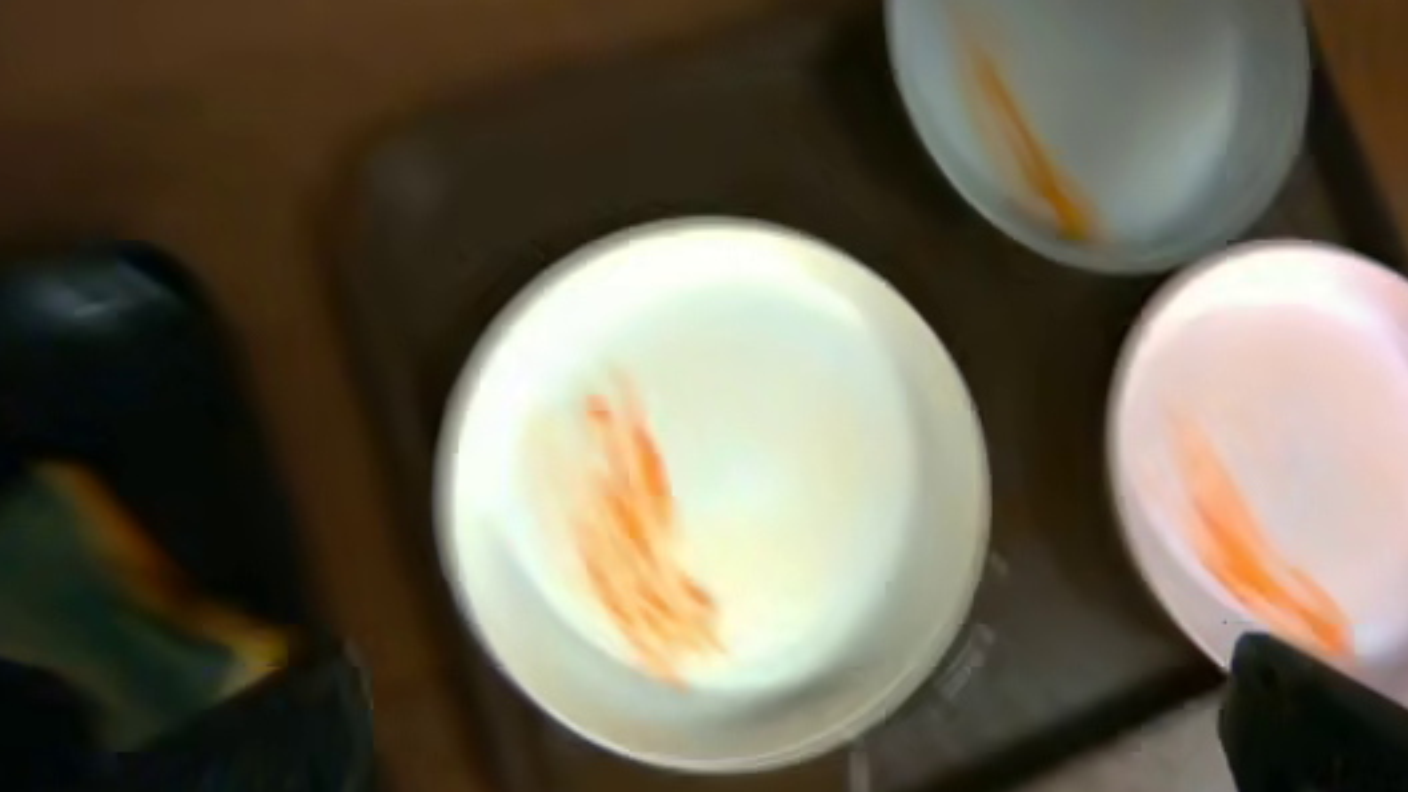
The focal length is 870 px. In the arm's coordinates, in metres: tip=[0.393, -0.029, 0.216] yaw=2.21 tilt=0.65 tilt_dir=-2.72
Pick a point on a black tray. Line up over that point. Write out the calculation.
Black tray: pixel (54, 329)
Spot straight below the gripper: (698, 582)
Gap right in the image ≈ -0.210 m
Gap up in the image ≈ 0.079 m
Image right, in the arm's axes = (cos(yaw), sin(yaw)) = (cos(2.21), sin(2.21)) = (-0.597, 0.803)
Image up, in the arm's axes = (-sin(yaw), cos(yaw)) = (-0.803, -0.597)
Move = gap right × image right + gap up × image up = -0.210 × (-0.597, 0.803) + 0.079 × (-0.803, -0.597) = (0.062, -0.216) m
New position = tip + move = (0.393, -0.029) + (0.062, -0.216) = (0.455, -0.245) m
Length of the move = √(0.062² + (-0.216)²) = 0.225 m
Lined up before moving (within 0.02 m)? 0.225 ≥ 0.02, so no
